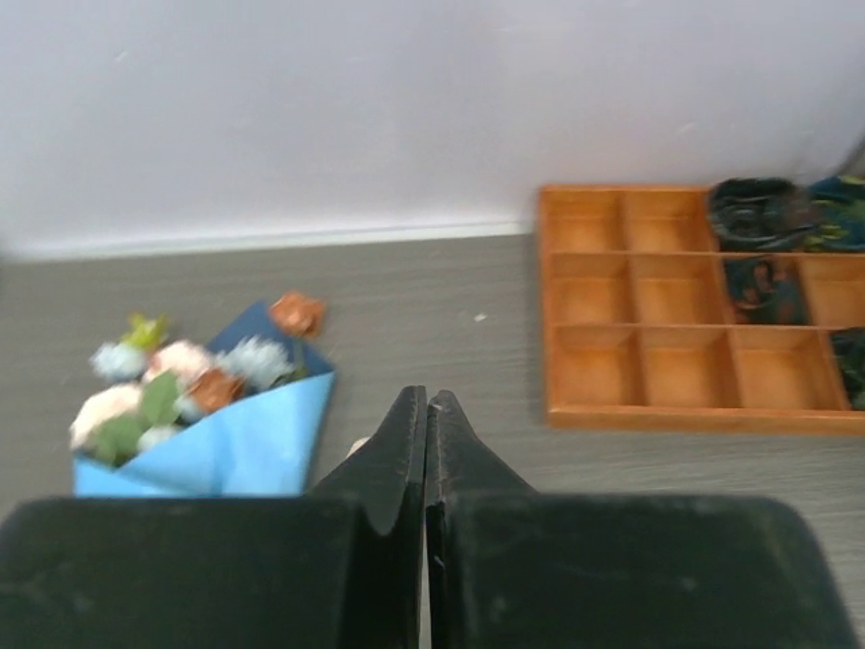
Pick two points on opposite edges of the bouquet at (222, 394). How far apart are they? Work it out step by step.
True span ≈ 22.7 cm
Edge pixels: (89, 397), (328, 393)
Apparent span = √((328 − 89)² + (397 − 393)²) = 239 px
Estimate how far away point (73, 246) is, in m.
0.681
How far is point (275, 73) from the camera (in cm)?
50.4
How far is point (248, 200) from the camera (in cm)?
63.9
